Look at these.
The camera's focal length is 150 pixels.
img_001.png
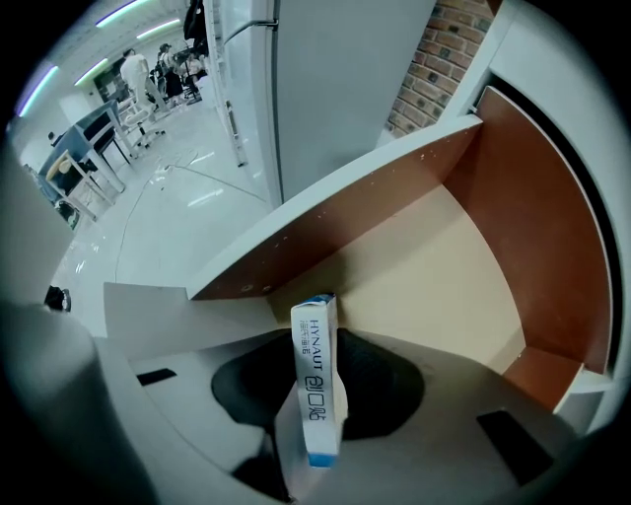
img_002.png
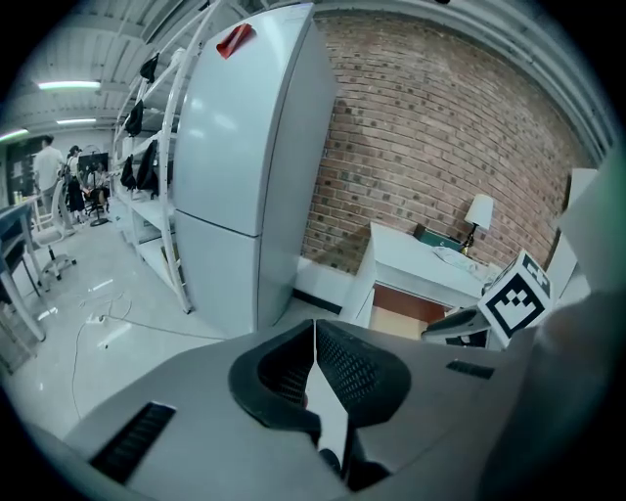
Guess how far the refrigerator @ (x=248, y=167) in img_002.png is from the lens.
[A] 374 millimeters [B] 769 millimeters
[A] 374 millimeters
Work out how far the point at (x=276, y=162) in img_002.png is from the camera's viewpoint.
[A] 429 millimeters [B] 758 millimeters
[A] 429 millimeters
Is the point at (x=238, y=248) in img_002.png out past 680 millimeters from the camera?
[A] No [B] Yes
[A] No
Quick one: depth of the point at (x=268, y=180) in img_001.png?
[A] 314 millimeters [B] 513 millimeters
[B] 513 millimeters
